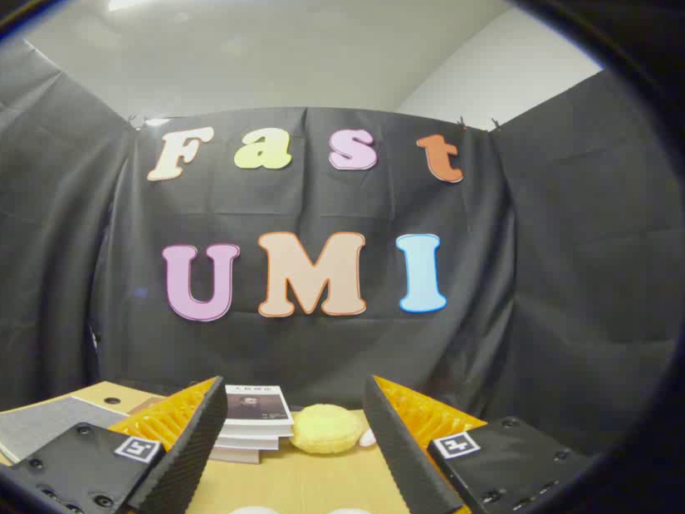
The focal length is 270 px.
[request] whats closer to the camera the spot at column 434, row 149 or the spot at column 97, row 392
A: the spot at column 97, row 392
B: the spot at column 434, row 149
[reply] A
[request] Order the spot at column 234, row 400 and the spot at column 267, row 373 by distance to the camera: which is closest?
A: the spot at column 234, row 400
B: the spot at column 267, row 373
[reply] A
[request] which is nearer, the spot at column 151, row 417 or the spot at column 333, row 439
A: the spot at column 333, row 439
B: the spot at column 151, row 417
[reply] B
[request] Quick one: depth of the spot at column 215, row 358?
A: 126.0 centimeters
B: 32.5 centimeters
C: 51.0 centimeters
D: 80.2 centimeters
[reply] D
